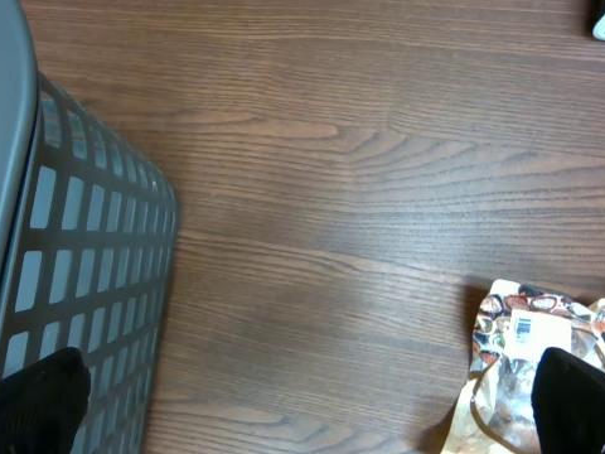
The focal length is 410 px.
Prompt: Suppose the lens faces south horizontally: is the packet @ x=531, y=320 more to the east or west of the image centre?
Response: West

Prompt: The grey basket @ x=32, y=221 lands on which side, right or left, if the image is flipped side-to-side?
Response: Right

